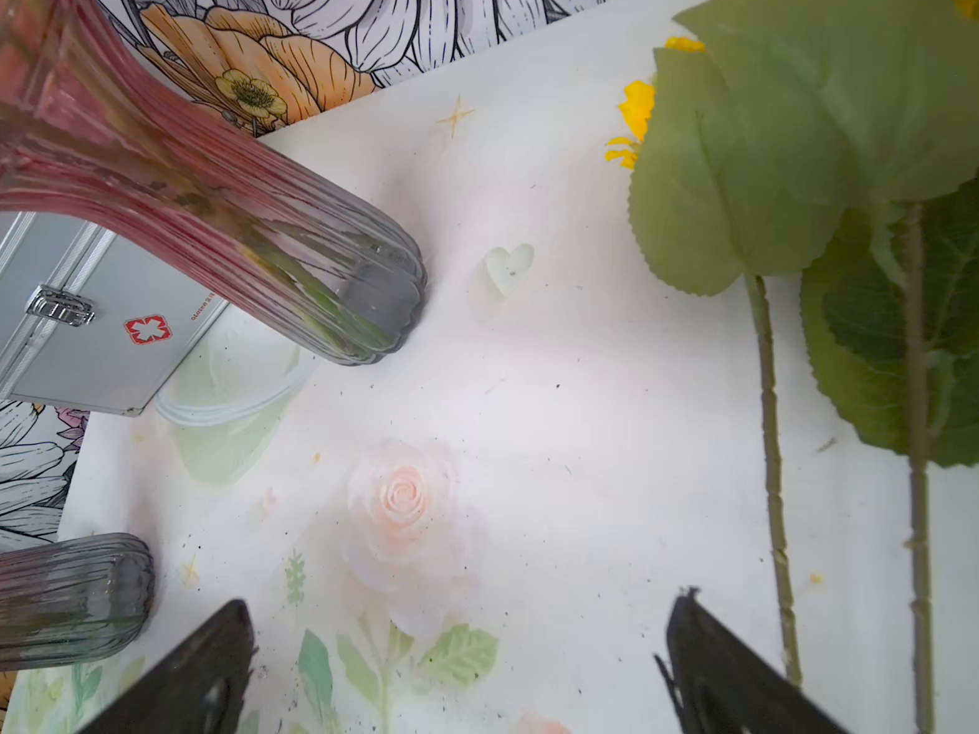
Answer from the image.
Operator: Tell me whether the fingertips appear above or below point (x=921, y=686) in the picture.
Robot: above
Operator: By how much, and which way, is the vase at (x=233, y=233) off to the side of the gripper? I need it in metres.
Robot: left 0.11
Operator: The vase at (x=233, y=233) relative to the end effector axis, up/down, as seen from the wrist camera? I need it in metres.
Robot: up 0.06
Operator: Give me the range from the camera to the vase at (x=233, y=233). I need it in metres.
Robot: 0.20
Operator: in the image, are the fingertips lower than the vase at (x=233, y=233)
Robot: yes
